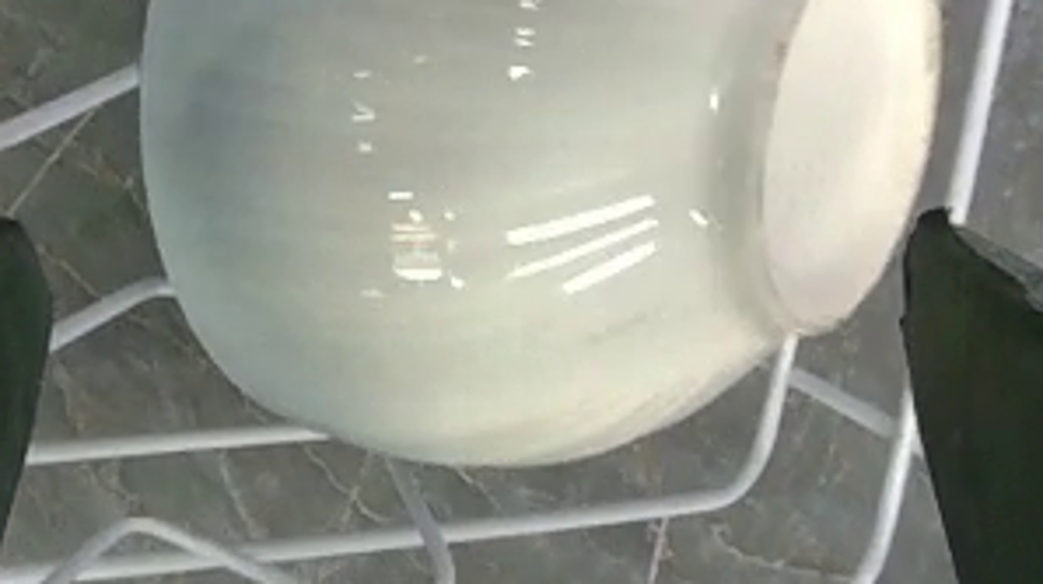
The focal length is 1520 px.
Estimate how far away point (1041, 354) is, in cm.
11.2
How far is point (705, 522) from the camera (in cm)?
33.9
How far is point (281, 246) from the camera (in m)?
0.17
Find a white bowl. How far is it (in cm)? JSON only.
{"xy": [540, 36], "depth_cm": 17.2}
